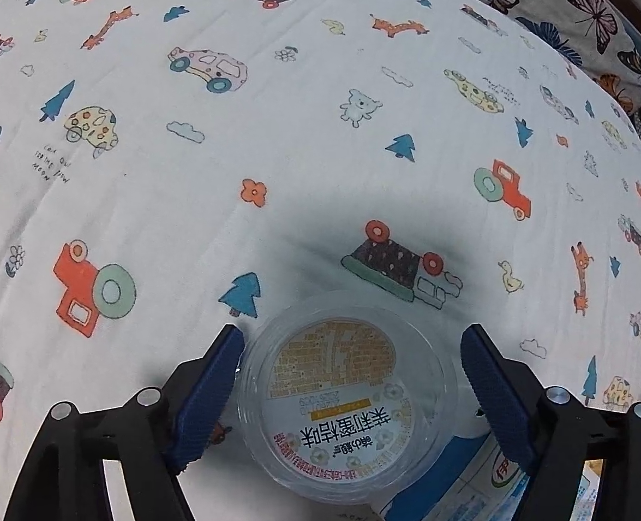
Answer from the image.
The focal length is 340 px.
Of the two, the spot at (486,46) and the spot at (282,18), the farther is the spot at (486,46).
The camera is separated from the spot at (227,119) by 151 millimeters.
From the spot at (156,101) to the spot at (319,479) it is 180 millimeters.
Relative to the camera, the spot at (319,479) sits at a depth of 86 millimeters.
The distance between the lens and the spot at (486,124) is 189 millimeters.
The straight-line distance between the spot at (486,124) and the spot at (227,119) is 161 millimeters.
